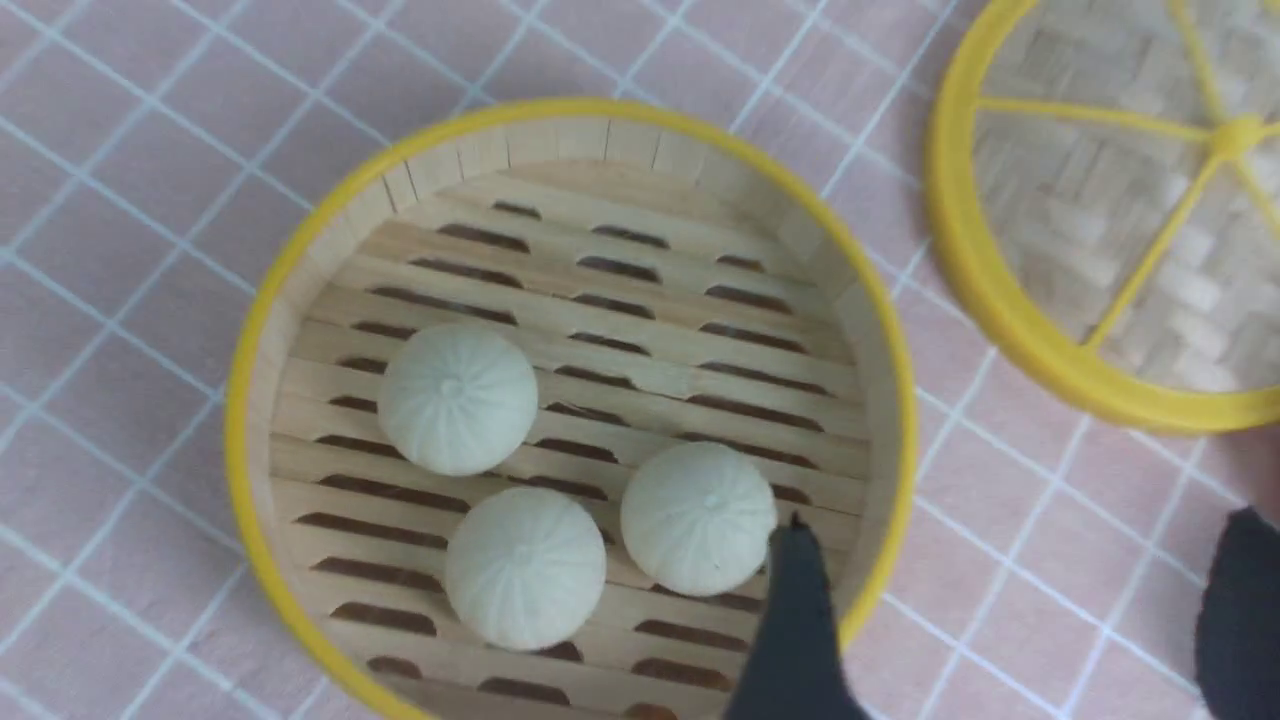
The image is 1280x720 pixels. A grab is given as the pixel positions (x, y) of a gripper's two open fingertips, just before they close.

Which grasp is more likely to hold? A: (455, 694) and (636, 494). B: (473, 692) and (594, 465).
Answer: B

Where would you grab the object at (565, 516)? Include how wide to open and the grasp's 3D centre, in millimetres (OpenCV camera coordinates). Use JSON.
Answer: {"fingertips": [[489, 678], [561, 466]], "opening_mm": 71, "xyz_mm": [-43, 63, 298]}

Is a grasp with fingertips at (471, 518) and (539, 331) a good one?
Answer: No

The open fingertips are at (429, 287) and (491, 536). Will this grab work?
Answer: No

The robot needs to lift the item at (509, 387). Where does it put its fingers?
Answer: [[351, 441], [564, 375]]

